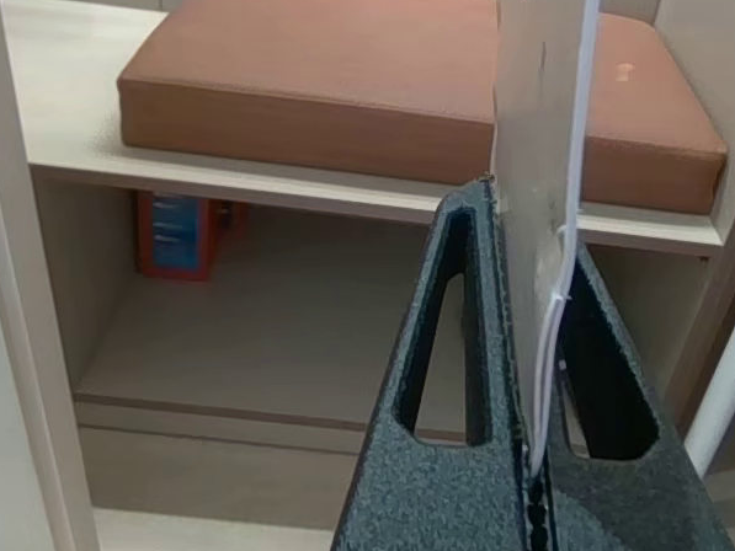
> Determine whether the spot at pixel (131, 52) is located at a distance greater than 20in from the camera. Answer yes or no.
Yes.
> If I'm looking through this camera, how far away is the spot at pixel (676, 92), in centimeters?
100.6cm.
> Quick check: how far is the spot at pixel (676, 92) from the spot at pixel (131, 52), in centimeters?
75.7cm.
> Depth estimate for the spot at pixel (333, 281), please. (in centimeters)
133.5cm.
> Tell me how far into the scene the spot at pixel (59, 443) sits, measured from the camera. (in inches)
30.6in.
